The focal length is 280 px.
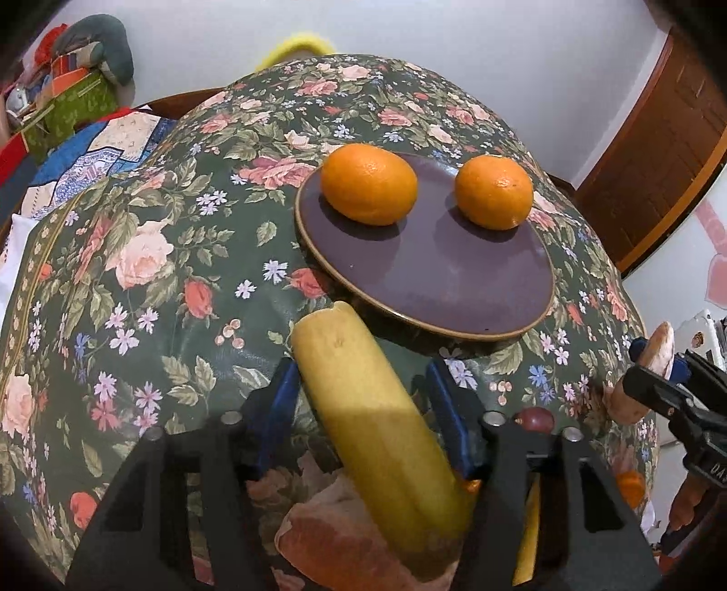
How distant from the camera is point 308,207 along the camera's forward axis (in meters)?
0.169

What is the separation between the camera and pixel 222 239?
146 mm

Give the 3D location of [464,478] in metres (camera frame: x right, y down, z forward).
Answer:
(0.028, 0.052, 0.062)

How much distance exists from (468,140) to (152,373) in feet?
1.483

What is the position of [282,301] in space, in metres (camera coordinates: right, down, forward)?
(-0.042, 0.004, 0.138)

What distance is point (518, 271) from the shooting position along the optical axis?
186mm

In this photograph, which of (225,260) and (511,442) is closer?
(511,442)

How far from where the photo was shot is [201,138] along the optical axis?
0.278m

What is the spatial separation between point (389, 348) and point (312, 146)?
21.6cm

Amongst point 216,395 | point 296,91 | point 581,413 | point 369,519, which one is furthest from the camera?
point 296,91

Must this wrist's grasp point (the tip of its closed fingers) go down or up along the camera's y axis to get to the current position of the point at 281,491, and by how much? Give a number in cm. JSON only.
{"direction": "down", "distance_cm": 4.6}

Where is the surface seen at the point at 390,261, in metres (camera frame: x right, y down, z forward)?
(0.016, -0.020, 0.170)

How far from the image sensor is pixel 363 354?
100 millimetres

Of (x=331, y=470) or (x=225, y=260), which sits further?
(x=225, y=260)

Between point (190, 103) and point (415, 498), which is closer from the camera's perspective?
point (415, 498)

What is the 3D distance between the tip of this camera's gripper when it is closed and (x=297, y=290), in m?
0.052

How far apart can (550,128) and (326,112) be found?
1853 millimetres

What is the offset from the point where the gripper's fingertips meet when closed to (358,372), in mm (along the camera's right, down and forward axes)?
(-2, -8, -36)

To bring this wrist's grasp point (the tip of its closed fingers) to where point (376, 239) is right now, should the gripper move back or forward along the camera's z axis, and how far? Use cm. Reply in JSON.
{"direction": "forward", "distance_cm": 4.8}

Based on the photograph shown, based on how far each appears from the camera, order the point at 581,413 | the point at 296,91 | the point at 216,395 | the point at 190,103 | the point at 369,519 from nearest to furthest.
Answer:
the point at 369,519
the point at 216,395
the point at 581,413
the point at 296,91
the point at 190,103

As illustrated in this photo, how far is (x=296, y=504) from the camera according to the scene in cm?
8.6

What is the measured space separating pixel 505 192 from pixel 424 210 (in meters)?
0.065

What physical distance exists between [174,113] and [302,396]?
864mm

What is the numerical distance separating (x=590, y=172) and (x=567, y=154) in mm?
263

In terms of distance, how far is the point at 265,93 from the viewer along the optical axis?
1.113 feet

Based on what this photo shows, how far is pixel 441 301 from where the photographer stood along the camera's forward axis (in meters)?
0.155

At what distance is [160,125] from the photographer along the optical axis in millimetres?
506
